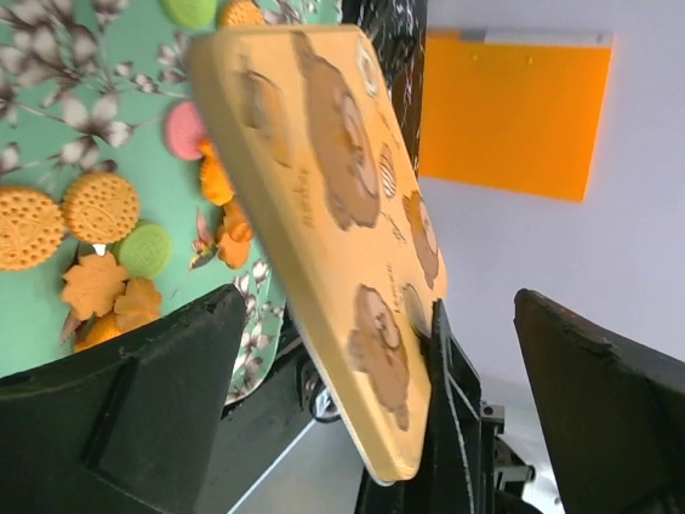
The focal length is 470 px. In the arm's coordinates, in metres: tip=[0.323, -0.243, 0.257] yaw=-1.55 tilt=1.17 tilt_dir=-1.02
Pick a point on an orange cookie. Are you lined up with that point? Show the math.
Orange cookie: pixel (30, 228)
Spot straight below the gripper: (331, 276)
Gap right in the picture: about 0.014 m, after correcting for the viewing angle (in raw pixels, the point is left of the landing spot)
Gap up in the picture: about -0.029 m, after correcting for the viewing angle (in raw pixels, the point is above the landing spot)
Picture right, in the arm's axes = (cos(yaw), sin(yaw)) = (cos(-1.55), sin(-1.55)) = (0.021, -1.000)
Picture up, in the arm's axes = (-sin(yaw), cos(yaw)) = (1.000, 0.021)
Move = gap right * picture right + gap up * picture up = 0.014 * (0.021, -1.000) + (-0.029) * (1.000, 0.021) = (-0.029, -0.015) m
Goal = tip + move = (0.323, -0.243) + (-0.029, -0.015) = (0.294, -0.258) m
Distance to move = sqrt((-0.029)^2 + (-0.015)^2) = 0.033 m
Lined up (within 0.02 m)? 0.033 >= 0.02, so no
